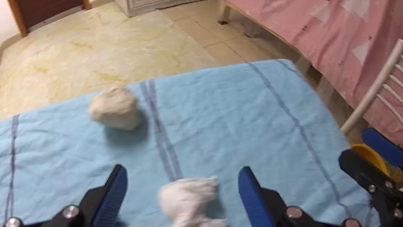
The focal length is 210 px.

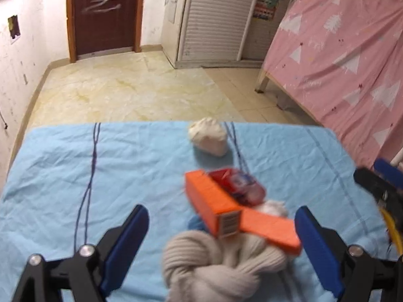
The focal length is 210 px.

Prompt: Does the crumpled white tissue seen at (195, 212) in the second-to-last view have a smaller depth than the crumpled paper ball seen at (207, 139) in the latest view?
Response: Yep.

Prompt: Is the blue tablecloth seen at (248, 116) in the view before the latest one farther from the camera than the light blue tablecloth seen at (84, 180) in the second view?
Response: Yep.

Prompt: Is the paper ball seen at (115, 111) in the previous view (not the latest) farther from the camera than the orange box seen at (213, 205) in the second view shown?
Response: Yep.

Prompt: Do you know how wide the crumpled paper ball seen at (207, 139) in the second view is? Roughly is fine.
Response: 0.06 m.

